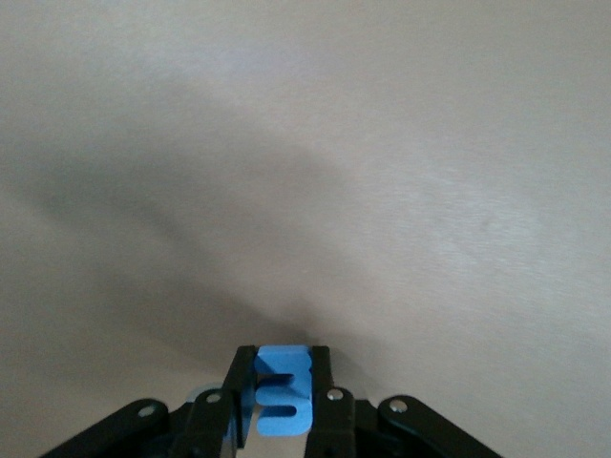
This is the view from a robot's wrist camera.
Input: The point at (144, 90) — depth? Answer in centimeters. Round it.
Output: The depth is 15 cm.
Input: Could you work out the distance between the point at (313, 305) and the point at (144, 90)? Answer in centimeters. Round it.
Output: It's about 12 cm.
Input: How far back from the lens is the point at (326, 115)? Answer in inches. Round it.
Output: Close to 6 in.
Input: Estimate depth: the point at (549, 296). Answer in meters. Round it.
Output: 0.16 m, roughly.
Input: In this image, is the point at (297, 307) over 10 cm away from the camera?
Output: Yes
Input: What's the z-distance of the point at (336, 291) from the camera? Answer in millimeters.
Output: About 160 mm from the camera.
